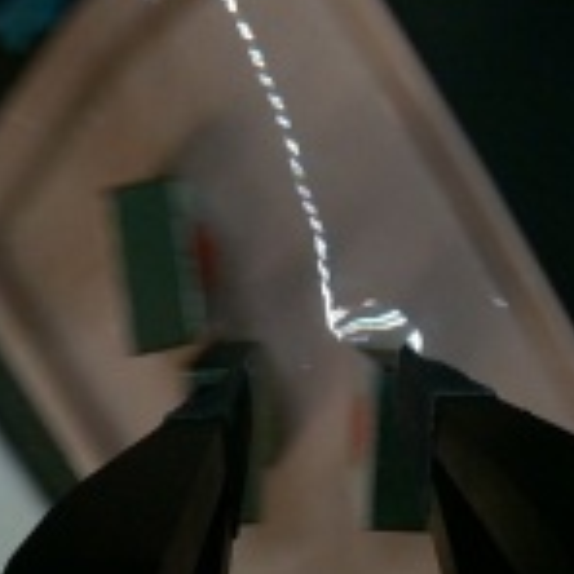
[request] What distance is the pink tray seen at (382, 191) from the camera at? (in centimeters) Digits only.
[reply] 23.7
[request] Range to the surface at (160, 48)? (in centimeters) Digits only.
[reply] 23.3
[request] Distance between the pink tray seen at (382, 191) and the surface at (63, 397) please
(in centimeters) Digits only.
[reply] 13.3
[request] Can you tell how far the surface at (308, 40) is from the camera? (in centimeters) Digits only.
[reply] 23.5
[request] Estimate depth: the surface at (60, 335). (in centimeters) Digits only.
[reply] 23.1
